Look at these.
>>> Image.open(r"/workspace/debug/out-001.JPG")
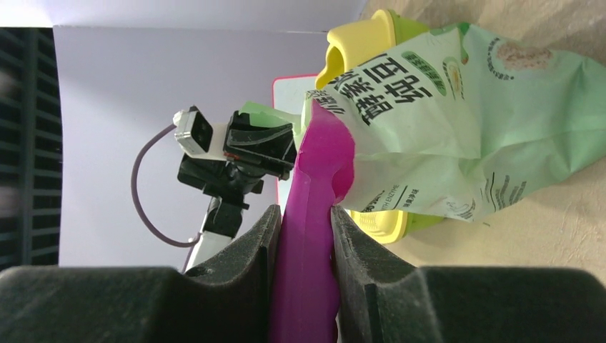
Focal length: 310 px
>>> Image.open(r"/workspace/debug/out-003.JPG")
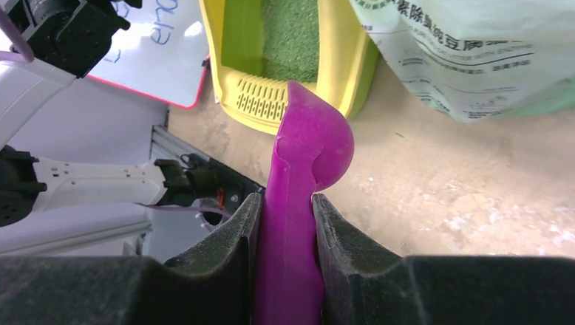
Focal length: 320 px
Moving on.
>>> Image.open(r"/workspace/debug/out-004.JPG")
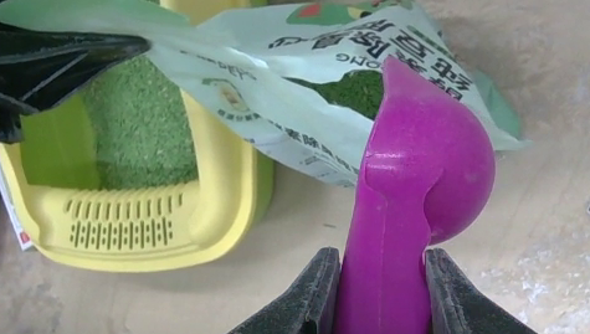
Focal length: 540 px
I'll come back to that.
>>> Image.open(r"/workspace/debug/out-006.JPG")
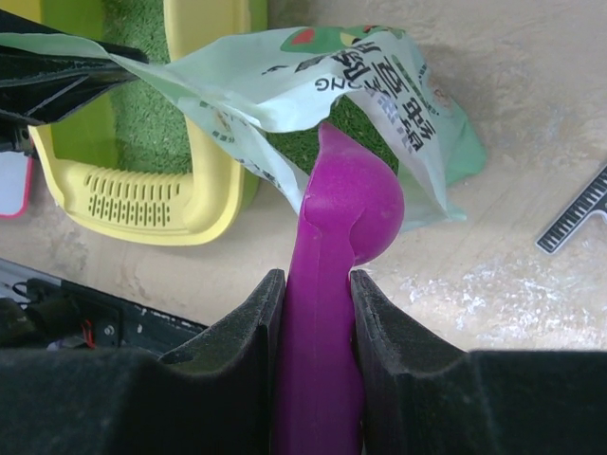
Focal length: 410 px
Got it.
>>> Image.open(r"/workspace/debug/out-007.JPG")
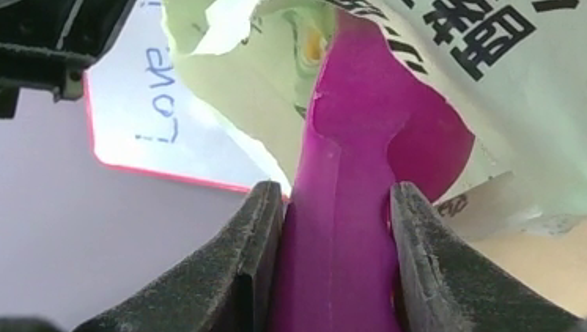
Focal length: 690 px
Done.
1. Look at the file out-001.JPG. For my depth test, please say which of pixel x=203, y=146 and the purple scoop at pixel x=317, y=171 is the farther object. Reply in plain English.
My answer is pixel x=203, y=146.
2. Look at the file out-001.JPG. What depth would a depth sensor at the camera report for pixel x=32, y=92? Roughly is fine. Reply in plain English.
Roughly 2535 millimetres.
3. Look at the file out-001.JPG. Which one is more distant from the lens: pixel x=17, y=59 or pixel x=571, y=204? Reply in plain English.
It would be pixel x=17, y=59.
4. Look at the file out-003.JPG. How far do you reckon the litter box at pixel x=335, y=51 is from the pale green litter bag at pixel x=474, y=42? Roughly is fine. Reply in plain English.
Looks like 181 millimetres.
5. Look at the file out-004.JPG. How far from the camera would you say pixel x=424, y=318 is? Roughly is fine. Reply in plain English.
It's 111 millimetres away.
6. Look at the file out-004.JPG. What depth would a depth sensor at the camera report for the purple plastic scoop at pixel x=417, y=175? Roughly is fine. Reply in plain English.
163 millimetres or so.
